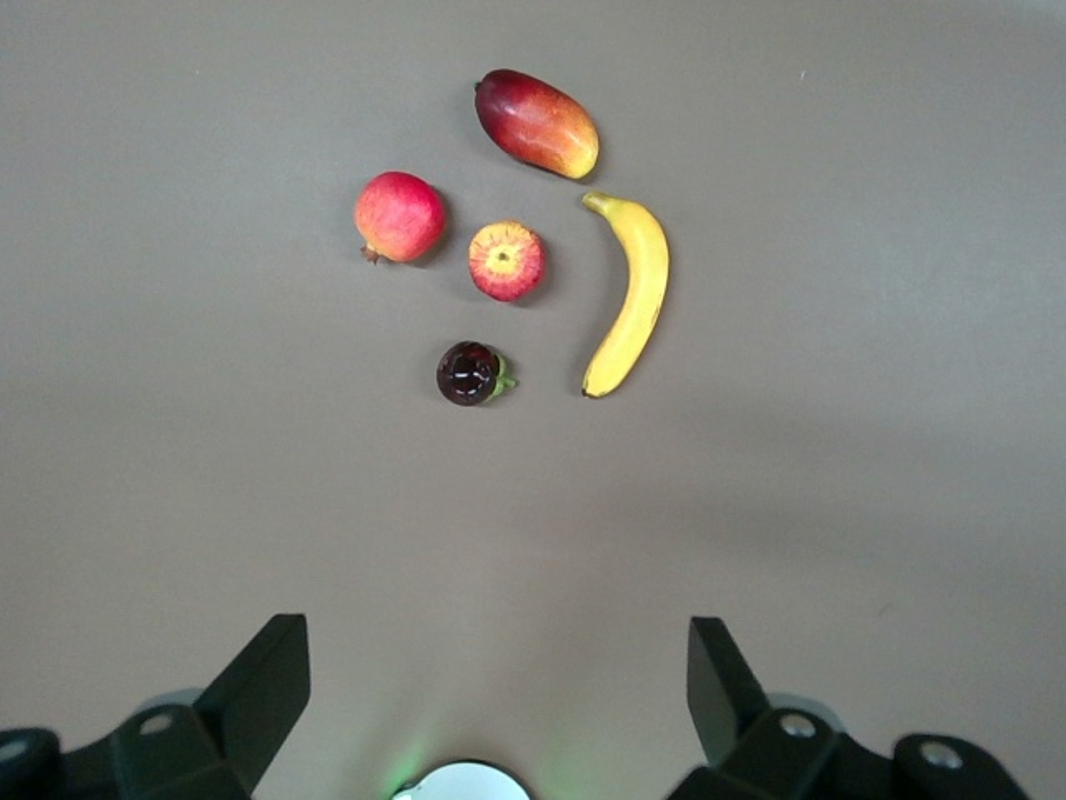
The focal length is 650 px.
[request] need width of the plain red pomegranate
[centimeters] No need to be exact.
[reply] approximately 8 centimetres
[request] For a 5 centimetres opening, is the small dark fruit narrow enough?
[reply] no
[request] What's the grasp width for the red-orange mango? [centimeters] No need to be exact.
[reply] approximately 7 centimetres
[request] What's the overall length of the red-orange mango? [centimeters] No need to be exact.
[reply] approximately 12 centimetres
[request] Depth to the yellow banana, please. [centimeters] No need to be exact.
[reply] approximately 59 centimetres
